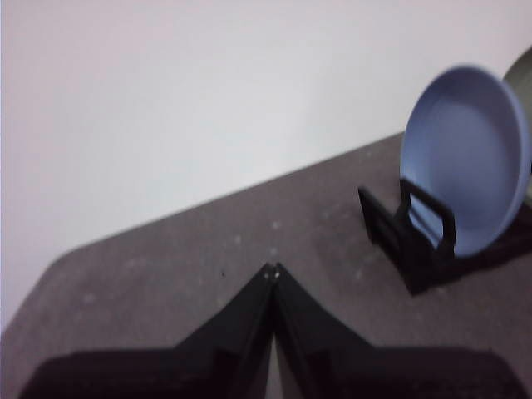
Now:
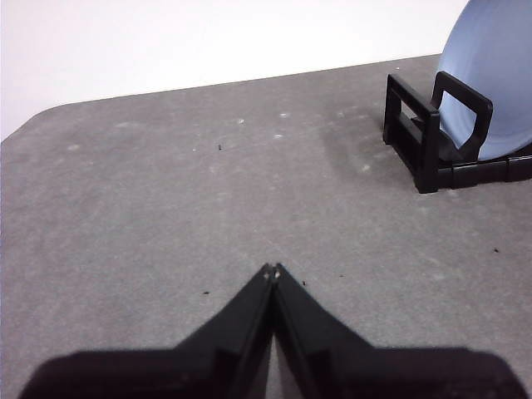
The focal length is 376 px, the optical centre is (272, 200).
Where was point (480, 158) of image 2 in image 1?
[456, 256]
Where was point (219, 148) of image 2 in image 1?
[223, 275]
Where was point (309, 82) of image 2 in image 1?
[292, 184]
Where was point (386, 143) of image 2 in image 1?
[373, 242]
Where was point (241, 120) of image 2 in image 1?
[238, 239]
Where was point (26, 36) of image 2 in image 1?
[32, 197]
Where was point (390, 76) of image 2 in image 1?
[359, 188]
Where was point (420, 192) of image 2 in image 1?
[412, 295]
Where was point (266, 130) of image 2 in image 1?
[262, 245]
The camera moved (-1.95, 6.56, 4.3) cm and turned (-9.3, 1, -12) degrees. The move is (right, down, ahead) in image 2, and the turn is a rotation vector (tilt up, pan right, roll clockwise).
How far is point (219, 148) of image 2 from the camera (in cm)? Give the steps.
In image 1: (223, 275)
Lens distortion: small
Without the rotation = (223, 275) rotated by (9.3, -1, 12) degrees = (209, 201)
Shift in y = 201 - 148 = 53 px
Pixels from centre = 201 - 200 = 1 px
Depth = (focal length * move down - pixels from centre * move ahead) / shift = (376 * 6.56 - 1 * 4.3) / 53 = (2466.56 - 4.3) / 53 = 2462.26 / 53 = 46.5 cm
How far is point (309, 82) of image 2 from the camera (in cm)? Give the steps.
In image 1: (292, 184)
Lens distortion: small
Without the rotation = (292, 184) rotated by (9.3, -1, 12) degrees = (295, 126)
Shift in y = 126 - 82 = 44 px
Pixels from centre = 126 - 200 = -74 px
Depth = (focal length * move down - pixels from centre * move ahead) / shift = (376 * 6.56 - (-74) * 4.3) / 44 = (2466.56 - (-318.2)) / 44 = 2784.76 / 44 = 63.3 cm
